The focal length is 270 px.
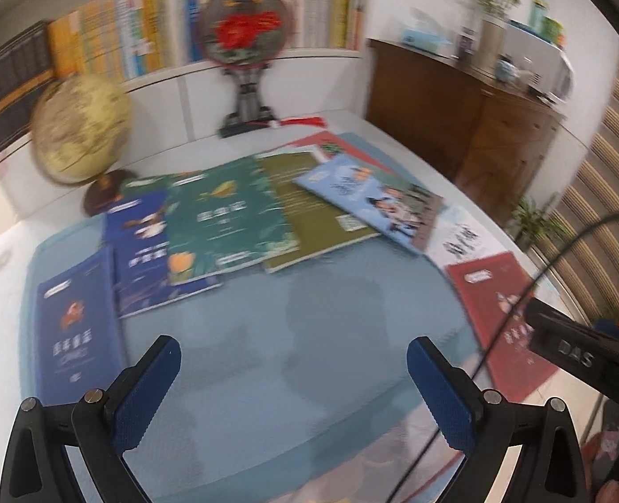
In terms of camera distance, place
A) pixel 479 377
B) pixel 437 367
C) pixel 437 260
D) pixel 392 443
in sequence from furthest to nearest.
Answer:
1. pixel 437 260
2. pixel 479 377
3. pixel 392 443
4. pixel 437 367

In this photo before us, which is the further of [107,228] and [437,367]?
[107,228]

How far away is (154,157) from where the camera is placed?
20.55 inches

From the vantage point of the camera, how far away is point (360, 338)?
0.965 feet

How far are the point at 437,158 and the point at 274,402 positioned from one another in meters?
0.643

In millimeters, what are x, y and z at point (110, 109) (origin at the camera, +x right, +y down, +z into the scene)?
(-298, -221, 290)

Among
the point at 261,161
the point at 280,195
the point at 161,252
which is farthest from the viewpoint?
the point at 261,161

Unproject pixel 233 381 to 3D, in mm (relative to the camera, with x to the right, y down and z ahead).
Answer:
(-77, 134, 250)

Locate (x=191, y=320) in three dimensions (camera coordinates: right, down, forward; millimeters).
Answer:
(-136, 79, 287)

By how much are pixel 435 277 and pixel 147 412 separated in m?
0.370

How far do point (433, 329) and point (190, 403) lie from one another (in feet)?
0.962

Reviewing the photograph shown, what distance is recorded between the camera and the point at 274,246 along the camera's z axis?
0.338 m

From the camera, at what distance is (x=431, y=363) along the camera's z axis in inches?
3.33

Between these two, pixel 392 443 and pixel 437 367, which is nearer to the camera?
pixel 437 367

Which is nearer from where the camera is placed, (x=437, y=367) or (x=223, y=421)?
(x=437, y=367)

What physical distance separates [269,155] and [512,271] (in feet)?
1.574

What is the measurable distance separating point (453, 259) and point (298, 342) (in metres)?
0.263

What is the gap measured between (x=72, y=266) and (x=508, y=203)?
1.675m

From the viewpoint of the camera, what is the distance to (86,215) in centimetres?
39.6

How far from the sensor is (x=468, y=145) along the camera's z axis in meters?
0.514

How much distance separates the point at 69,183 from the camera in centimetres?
33.0

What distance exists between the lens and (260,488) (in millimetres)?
181

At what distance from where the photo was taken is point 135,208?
381 millimetres
